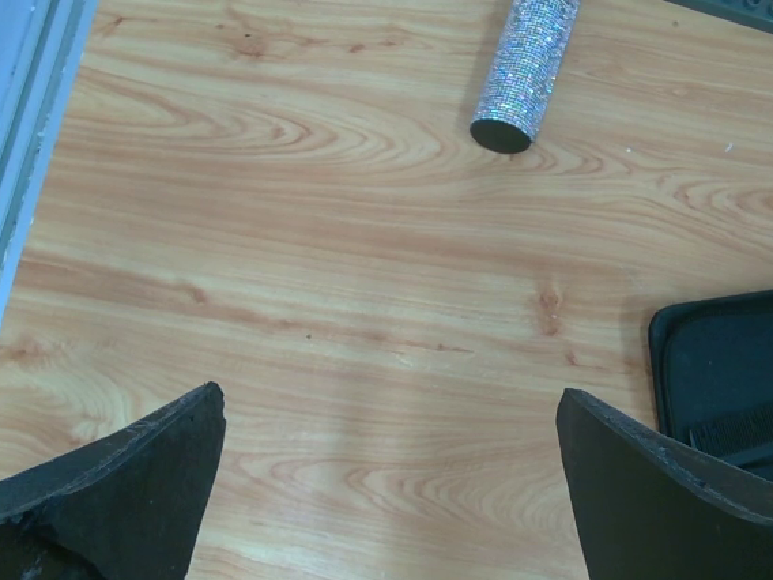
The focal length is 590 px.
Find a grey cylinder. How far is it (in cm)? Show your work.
Position in the image: (519, 61)
Edge pixels: (492, 61), (553, 81)
Span in the image = √((553 − 492)² + (81 − 61)²) = 64 px
Actual span ≈ 3.8 cm
Depth = focal length × actual span / span in the image = 590 × 3.8 / 64 = 35.0 cm
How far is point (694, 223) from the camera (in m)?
0.361
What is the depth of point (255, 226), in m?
0.361
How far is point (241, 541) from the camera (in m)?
0.326
